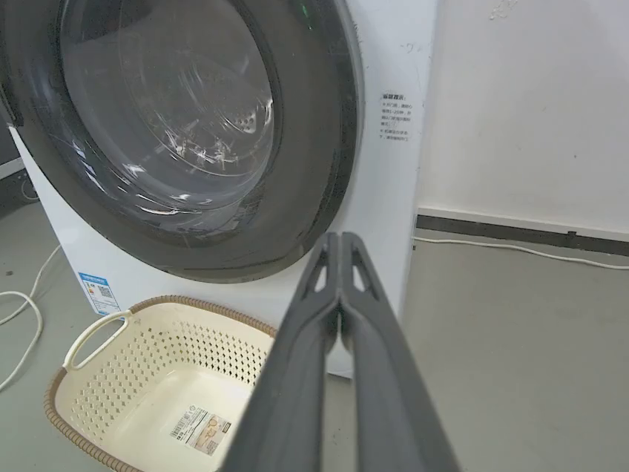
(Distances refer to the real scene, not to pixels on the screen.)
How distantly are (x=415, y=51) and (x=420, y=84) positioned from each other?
0.096 ft

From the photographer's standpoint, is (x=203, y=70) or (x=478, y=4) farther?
(x=478, y=4)

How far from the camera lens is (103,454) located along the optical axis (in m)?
0.421

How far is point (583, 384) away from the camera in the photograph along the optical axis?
0.616 meters

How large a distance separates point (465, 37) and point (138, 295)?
33.36 inches

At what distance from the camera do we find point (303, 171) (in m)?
0.386

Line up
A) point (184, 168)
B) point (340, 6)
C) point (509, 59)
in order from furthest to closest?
point (509, 59)
point (184, 168)
point (340, 6)

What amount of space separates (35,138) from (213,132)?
0.253 metres

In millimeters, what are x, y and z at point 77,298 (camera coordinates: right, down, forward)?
(-551, 145, 860)

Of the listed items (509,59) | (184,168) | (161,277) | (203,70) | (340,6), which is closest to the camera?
(340,6)

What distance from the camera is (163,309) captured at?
0.623 m

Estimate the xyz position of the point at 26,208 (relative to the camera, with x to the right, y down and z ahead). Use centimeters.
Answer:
(-99.1, -9.6, 125.9)

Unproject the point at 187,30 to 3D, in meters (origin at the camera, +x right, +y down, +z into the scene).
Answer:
(-0.146, -0.236, 0.410)

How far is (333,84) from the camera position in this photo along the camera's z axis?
0.318 meters

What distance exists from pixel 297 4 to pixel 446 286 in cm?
70.0

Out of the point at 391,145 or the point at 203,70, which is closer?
the point at 391,145

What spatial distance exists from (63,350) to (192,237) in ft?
1.535

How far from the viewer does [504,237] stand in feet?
3.131

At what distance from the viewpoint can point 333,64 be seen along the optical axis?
308 millimetres

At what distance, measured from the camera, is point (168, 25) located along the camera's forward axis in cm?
41.3

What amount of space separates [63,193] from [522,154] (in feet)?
3.041

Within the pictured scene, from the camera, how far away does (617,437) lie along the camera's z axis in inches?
21.14

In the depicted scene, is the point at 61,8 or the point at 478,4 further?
the point at 478,4
